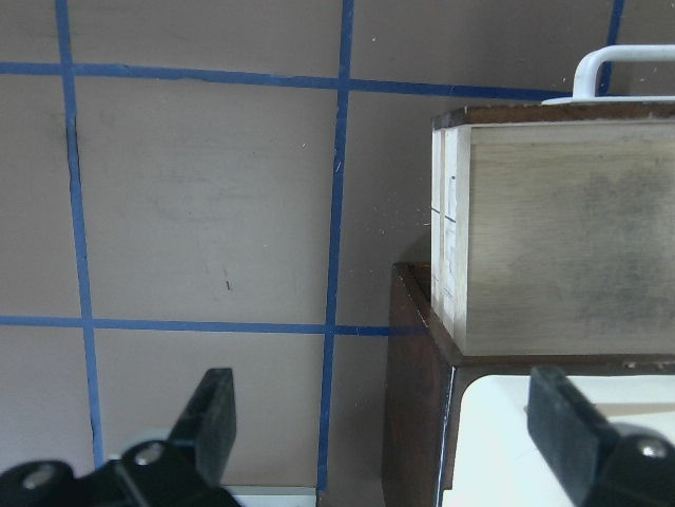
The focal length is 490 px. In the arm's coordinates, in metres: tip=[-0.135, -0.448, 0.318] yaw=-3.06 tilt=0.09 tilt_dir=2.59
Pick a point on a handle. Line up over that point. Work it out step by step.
Handle: pixel (613, 53)
Where the gripper would land: (340, 207)
Error right in the picture ≈ 0.157 m
Error up in the picture ≈ 0.115 m
Picture right, in the arm's axes = (cos(yaw), sin(yaw)) = (cos(-3.06), sin(-3.06)) = (-0.997, -0.082)
Picture up, in the arm's axes = (-sin(yaw), cos(yaw)) = (0.082, -0.997)
Move = error right · picture right + error up · picture up = 0.157 · (-0.997, -0.082) + 0.115 · (0.082, -0.997) = (-0.147, -0.128) m
New position = tip + move = (-0.135, -0.448) + (-0.147, -0.128) = (-0.282, -0.576) m
Length of the move = √((-0.147)² + (-0.128)²) = 0.195 m
Already lined up (within 0.02 m)? 0.195 ≥ 0.02, so no
